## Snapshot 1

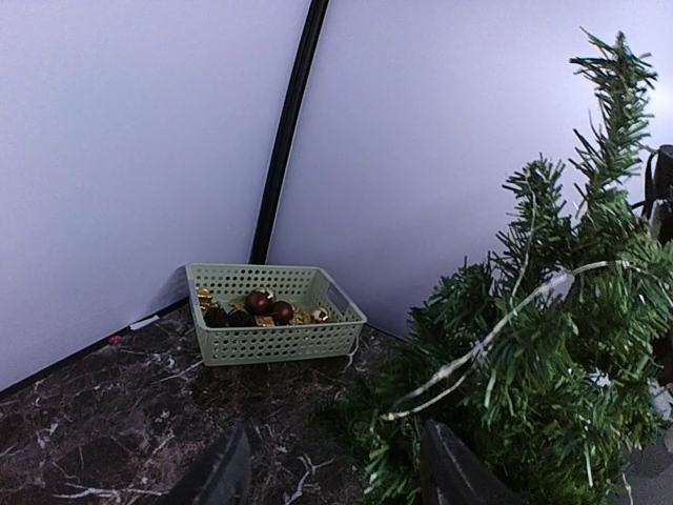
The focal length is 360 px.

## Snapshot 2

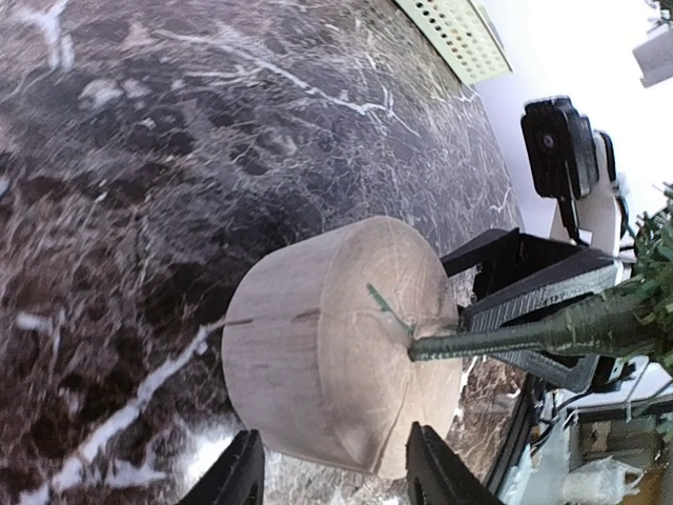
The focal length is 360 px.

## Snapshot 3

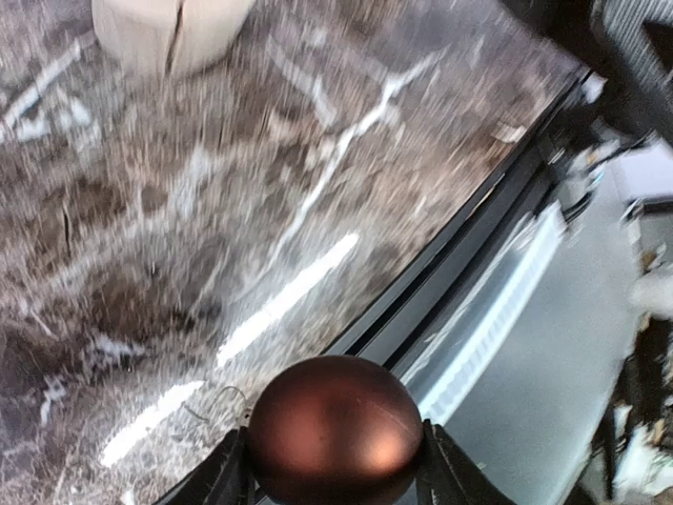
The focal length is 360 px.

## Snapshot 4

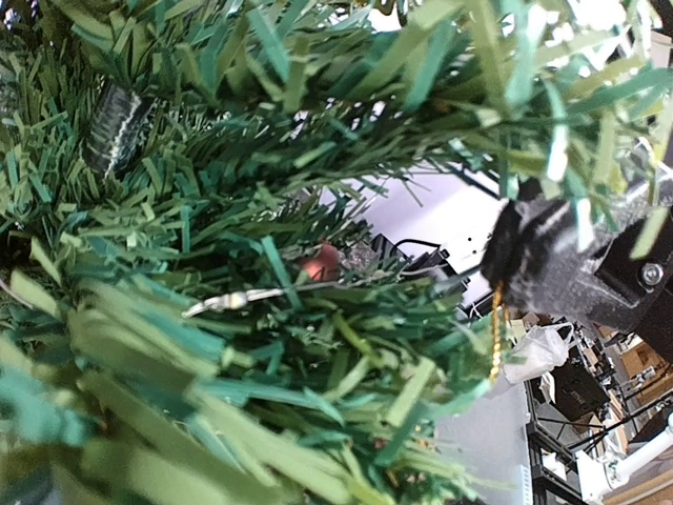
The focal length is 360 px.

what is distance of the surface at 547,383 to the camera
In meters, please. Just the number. 2.695
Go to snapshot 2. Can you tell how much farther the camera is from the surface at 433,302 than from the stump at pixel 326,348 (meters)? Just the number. 0.047
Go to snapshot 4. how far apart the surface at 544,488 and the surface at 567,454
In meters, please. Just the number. 0.194
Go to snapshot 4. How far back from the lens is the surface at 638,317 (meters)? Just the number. 0.086
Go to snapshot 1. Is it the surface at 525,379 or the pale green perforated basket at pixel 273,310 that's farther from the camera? pale green perforated basket at pixel 273,310
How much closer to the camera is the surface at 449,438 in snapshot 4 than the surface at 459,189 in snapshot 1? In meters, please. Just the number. 0.221
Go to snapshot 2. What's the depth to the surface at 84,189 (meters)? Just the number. 0.097
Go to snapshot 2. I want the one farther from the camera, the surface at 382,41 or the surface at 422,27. surface at 422,27
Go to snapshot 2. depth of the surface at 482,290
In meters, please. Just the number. 0.198
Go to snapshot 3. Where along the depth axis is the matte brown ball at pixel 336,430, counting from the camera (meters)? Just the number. 0.075
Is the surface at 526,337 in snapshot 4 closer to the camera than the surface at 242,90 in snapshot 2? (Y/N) N
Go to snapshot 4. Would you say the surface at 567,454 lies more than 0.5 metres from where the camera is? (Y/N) Y
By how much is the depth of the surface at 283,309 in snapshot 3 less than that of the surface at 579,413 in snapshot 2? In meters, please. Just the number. 0.405
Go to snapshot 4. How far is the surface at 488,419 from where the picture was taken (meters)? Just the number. 0.589
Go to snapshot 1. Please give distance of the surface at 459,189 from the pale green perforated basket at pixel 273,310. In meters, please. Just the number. 0.446
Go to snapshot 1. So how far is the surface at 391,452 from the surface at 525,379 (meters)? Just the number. 0.069
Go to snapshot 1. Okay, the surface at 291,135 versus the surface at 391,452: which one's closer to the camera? surface at 391,452
